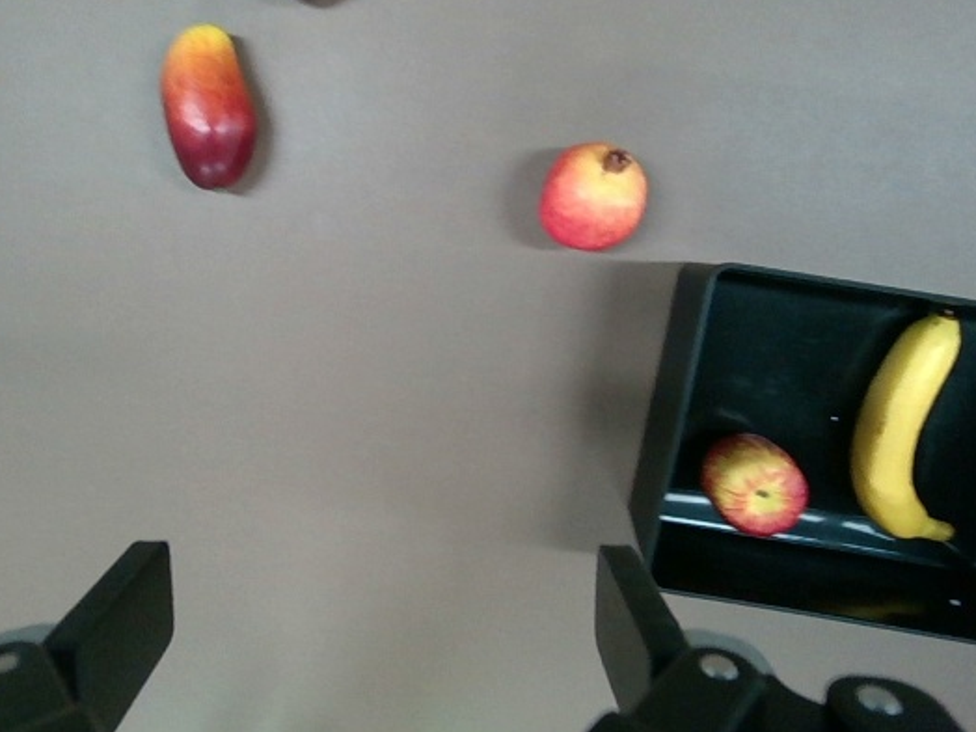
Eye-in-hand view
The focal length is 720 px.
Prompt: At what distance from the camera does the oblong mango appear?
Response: 0.524 m

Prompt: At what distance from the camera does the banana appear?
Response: 0.547 m

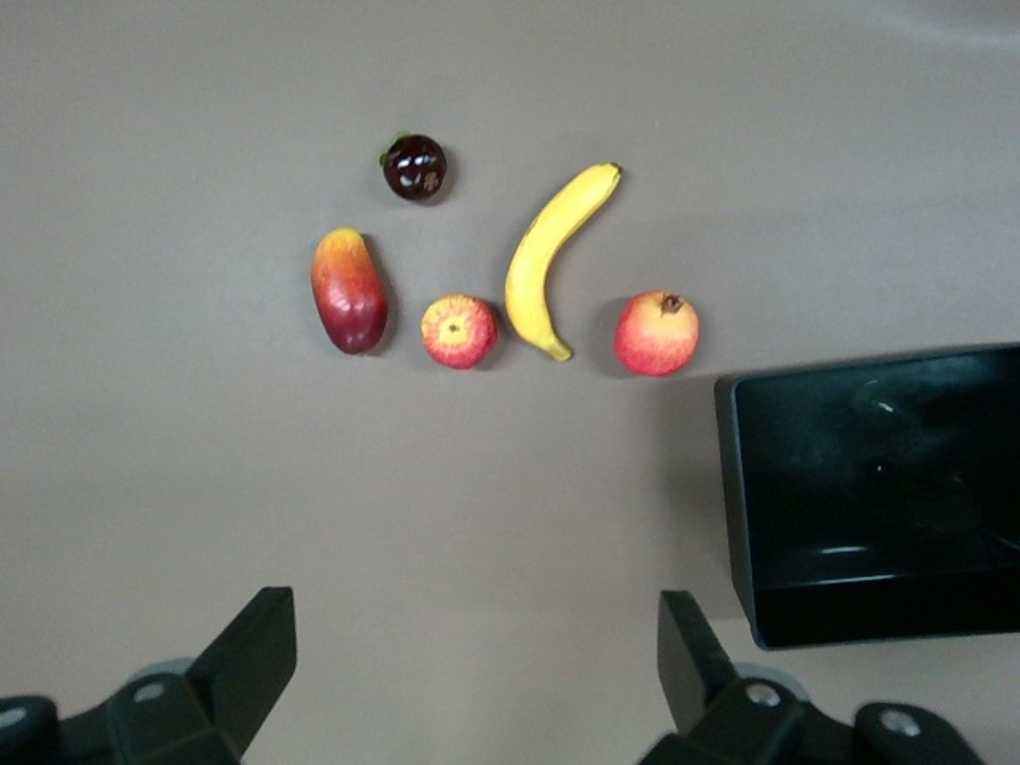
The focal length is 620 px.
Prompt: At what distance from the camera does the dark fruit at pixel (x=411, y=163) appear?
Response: 0.568 m

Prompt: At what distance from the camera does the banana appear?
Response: 0.572 m

